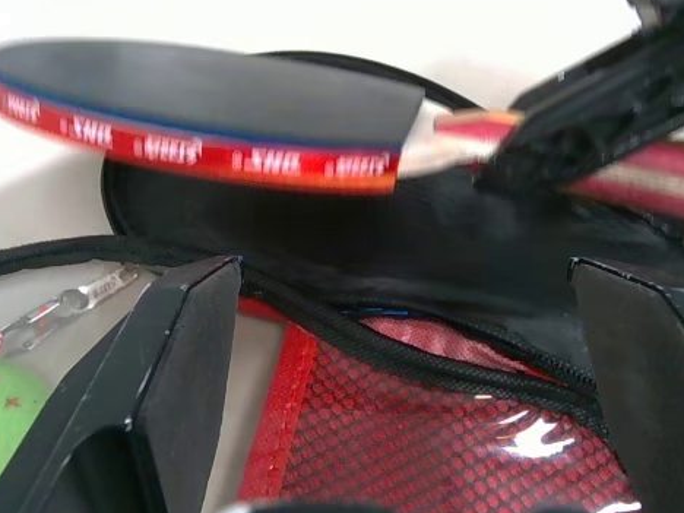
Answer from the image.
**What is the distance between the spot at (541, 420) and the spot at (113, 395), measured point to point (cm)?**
About 12.4cm

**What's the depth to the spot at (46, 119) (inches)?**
About 6.2in

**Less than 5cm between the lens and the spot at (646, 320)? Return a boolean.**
False

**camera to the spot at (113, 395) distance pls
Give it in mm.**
About 63mm

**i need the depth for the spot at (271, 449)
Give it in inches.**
About 6.0in

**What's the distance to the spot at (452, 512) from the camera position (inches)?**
About 5.5in

